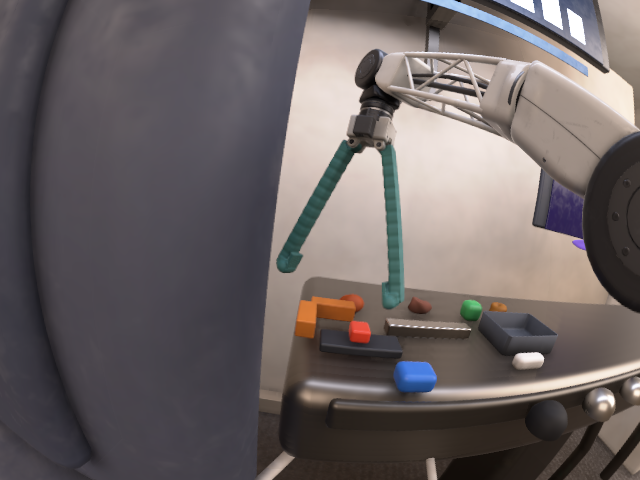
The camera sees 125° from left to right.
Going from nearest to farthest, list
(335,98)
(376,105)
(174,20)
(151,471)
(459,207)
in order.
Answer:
(174,20), (151,471), (376,105), (335,98), (459,207)

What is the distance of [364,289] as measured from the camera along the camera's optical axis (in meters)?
0.738

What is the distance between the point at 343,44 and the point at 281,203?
2.752ft

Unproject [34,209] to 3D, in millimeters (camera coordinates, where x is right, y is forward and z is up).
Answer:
(-237, 160, 25)

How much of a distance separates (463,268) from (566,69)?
147.3cm

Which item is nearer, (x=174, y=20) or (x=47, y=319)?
(x=174, y=20)

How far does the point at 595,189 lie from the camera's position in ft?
0.463

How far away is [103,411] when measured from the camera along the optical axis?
201 millimetres

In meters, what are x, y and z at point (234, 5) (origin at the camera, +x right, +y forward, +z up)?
(-0.061, 0.156, 0.167)

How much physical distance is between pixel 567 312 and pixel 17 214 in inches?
48.10

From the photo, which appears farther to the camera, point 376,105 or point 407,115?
point 407,115

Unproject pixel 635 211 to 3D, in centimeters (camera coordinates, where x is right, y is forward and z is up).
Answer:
(20.5, 11.0, 1.9)

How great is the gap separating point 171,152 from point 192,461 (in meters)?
0.299

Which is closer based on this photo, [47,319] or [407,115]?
[47,319]

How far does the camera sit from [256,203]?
22.9 centimetres

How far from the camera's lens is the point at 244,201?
21.2 cm

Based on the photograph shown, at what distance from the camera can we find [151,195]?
6.64 inches

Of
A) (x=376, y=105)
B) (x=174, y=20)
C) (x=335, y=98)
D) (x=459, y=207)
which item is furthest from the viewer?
(x=459, y=207)

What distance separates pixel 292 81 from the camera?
0.786ft

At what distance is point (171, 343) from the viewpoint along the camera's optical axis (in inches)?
7.66

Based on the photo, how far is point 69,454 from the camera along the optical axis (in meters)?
0.184

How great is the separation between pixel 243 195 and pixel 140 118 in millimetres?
94

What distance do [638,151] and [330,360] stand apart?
0.437 metres
